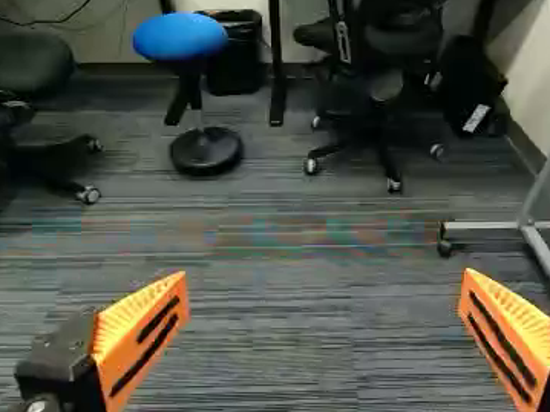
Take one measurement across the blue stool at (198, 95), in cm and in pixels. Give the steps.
Actual size ≈ 62.1 cm
Edge pixels: (171, 14), (223, 170)
Size in pixels = sqrt((223 - 171)^2 + (170 - 14)^2) = 164 px
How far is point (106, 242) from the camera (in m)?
1.325
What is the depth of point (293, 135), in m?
1.890
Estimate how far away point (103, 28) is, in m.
2.186
